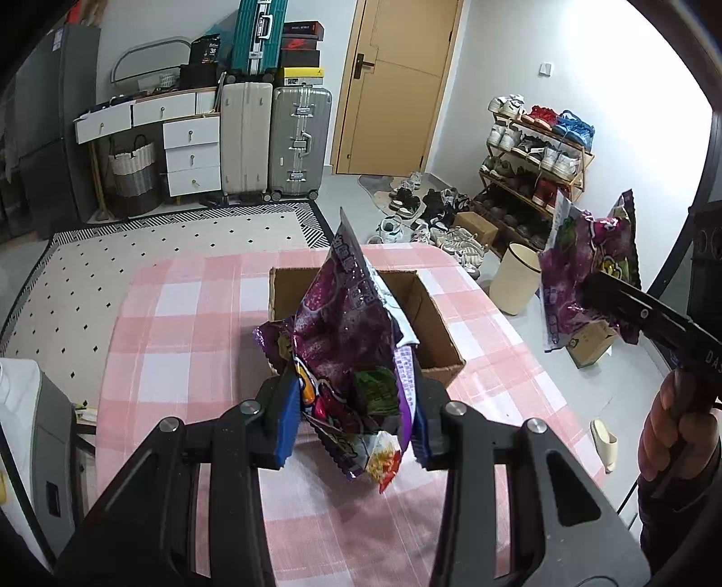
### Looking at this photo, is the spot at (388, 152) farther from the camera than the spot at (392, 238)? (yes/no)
Yes.

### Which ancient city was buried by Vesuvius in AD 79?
Pompeii was buried by the eruption of Vesuvius.

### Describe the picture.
A gripper holds a shiny purple package over a table with a pink checked cloth and a cardboard box, in a room with suitcases, a door and a shoe rack.

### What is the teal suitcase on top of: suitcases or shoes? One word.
Suitcases

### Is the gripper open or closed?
The gripper is partly open, with its jaws around a package.

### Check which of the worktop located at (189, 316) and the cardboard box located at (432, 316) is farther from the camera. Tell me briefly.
I think the worktop.

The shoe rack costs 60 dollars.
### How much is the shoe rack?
60 dollars

